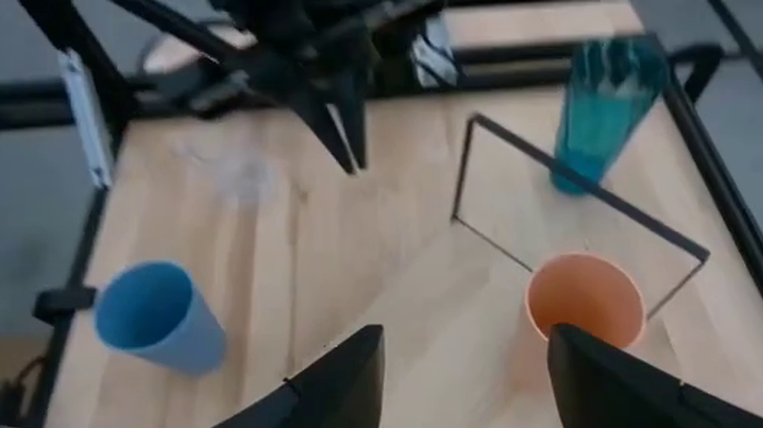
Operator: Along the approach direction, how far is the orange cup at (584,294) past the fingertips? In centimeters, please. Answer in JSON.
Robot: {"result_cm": 21.3}
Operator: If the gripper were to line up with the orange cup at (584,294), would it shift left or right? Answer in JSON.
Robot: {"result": "right"}
